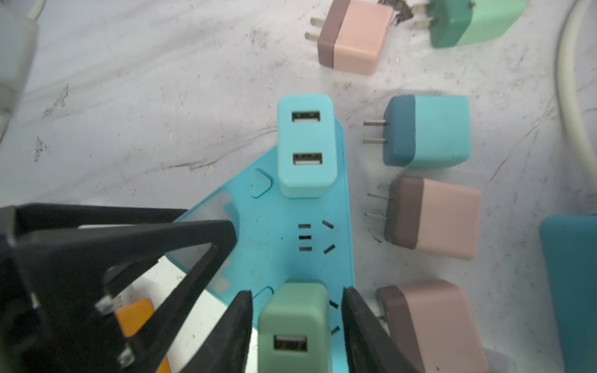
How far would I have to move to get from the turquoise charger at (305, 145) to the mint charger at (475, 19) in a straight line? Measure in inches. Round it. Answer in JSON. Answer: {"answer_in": 6}
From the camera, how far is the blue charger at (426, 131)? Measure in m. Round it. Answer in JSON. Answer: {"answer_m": 0.13}
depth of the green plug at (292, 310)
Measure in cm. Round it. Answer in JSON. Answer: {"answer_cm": 8}
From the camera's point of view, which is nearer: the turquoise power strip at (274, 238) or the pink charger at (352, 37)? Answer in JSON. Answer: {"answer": "turquoise power strip"}
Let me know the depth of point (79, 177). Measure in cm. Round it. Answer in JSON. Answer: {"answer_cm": 22}
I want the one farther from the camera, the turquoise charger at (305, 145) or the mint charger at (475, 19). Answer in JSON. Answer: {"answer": "mint charger"}
